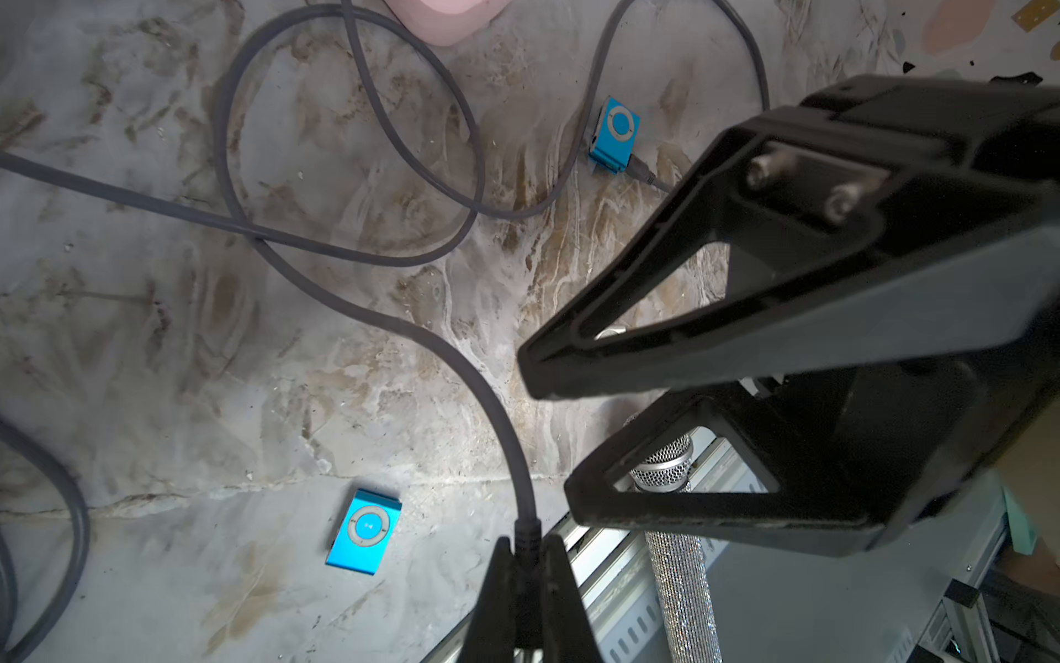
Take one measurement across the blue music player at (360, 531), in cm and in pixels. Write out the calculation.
Physical span ≈ 2.7 cm
Edge pixels: (343, 524), (388, 543)
Span in pixels = √((388 - 343)² + (543 - 524)²) = 49 px
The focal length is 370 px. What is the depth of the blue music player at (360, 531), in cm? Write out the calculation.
Depth = focal length × physical span / span in pixels = 370 × 2.7 / 49 = 20.4 cm
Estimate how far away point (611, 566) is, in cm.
29.4
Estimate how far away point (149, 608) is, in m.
0.184
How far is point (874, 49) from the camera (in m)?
0.391
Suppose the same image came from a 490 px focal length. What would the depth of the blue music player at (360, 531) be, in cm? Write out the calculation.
Depth = focal length × physical span / span in pixels = 490 × 2.7 / 49 = 27.0 cm
